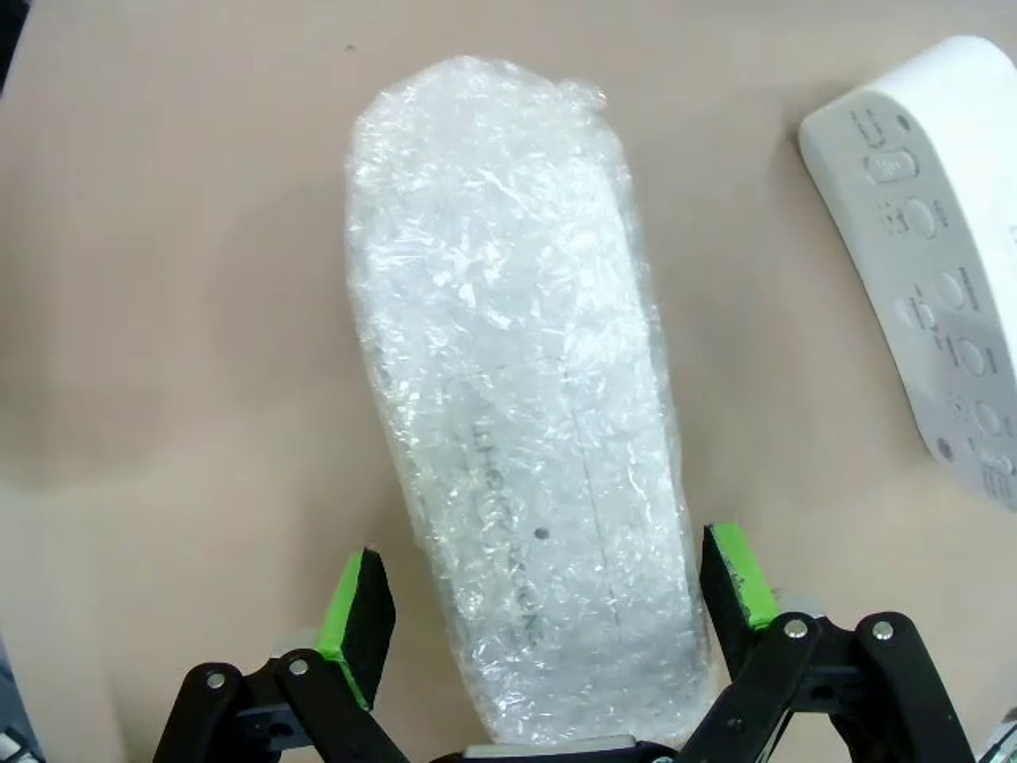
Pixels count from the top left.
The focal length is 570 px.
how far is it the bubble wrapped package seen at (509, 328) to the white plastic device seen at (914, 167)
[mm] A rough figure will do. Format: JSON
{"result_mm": 106}

